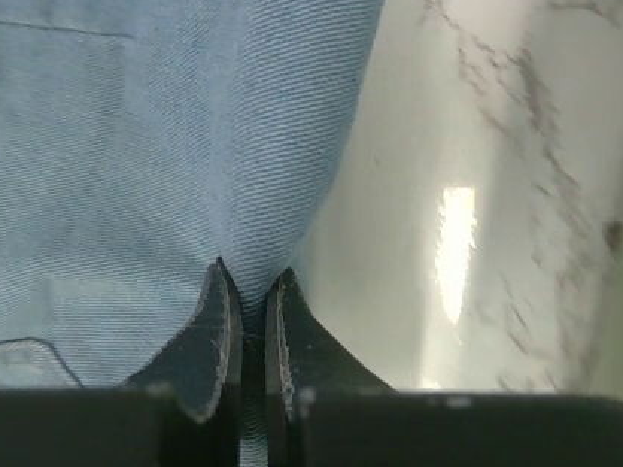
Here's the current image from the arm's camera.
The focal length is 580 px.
<question>I want to know how far the spot at pixel (486, 348) is from the camera. Answer in m.</question>
<answer>The z-distance from the camera to the spot at pixel (486, 348) is 0.23 meters.</answer>
<question>The spot at pixel (14, 399) vs the spot at pixel (348, 297), which is nearer the lens?</question>
<answer>Between the spot at pixel (14, 399) and the spot at pixel (348, 297), the one closer to the camera is the spot at pixel (14, 399).</answer>
<question>Does the spot at pixel (178, 288) or the spot at pixel (395, 190) sit farther from the camera?</question>
<answer>Comparing the spot at pixel (395, 190) and the spot at pixel (178, 288), the more distant object is the spot at pixel (395, 190).</answer>
<question>If I'm looking through this camera, how far away is the spot at pixel (60, 26)? Answer in m.</question>
<answer>In camera coordinates, the spot at pixel (60, 26) has a depth of 0.17 meters.</answer>
<question>If you stretched a string from the spot at pixel (348, 297) straight to the spot at pixel (60, 26), how long would it be? Answer in m.</question>
<answer>distance from the spot at pixel (348, 297) to the spot at pixel (60, 26) is roughly 0.14 meters</answer>
